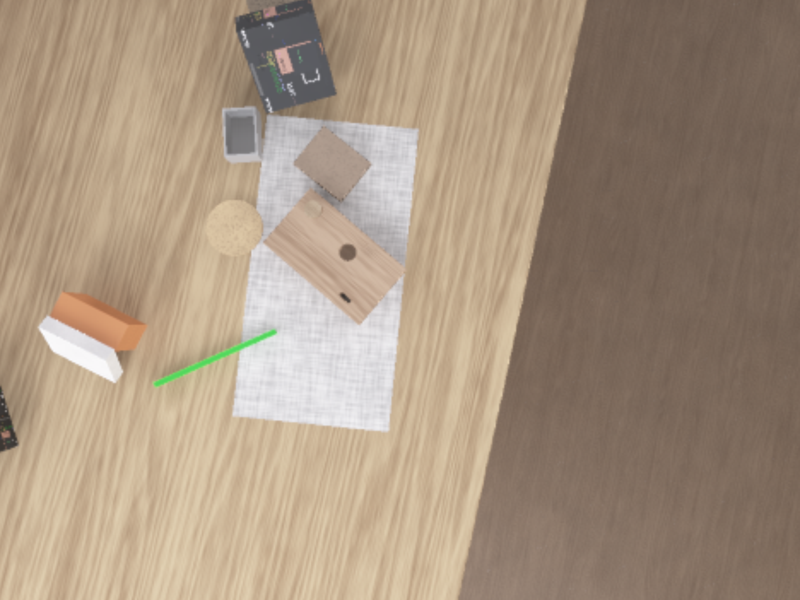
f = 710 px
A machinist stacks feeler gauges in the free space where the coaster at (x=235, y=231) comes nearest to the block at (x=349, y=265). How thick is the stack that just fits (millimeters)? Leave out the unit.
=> 11
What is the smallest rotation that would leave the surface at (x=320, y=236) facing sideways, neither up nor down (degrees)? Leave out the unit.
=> 90
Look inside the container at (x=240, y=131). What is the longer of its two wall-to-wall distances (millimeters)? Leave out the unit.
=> 67
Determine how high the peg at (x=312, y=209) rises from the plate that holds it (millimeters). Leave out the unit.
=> 7
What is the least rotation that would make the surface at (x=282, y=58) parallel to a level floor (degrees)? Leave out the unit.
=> 51
